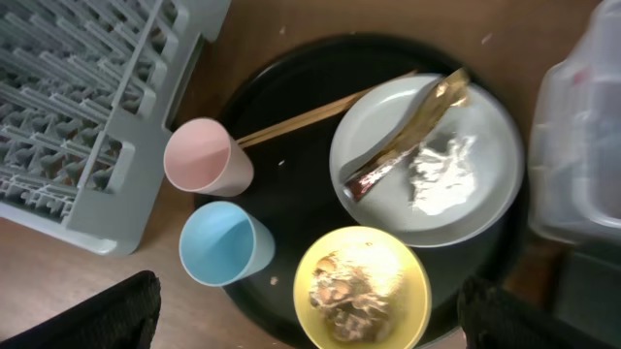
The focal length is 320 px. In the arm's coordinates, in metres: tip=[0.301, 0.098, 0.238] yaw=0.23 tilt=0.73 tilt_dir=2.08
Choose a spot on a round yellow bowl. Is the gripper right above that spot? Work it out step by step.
Round yellow bowl: at (361, 290)
Going straight down, the gripper lands at: (365, 268)
Offset right in the picture ≈ -0.005 m
Offset up in the picture ≈ -0.020 m
Picture right, in the arm's axes = (cos(yaw), sin(yaw)) = (cos(0.23), sin(0.23)) = (0.974, 0.228)
Picture up, in the arm's axes = (-sin(yaw), cos(yaw)) = (-0.228, 0.974)
Move = offset right × picture right + offset up × picture up = -0.005 × (0.974, 0.228) + (-0.020) × (-0.228, 0.974) = (0.000, -0.021) m
Target = tip + move = (0.301, 0.098) + (0.000, -0.021) = (0.301, 0.077) m
Length of the move = √(0.000² + (-0.021)²) = 0.021 m
Lined up (within 0.02 m)? 0.021 ≥ 0.02, so no
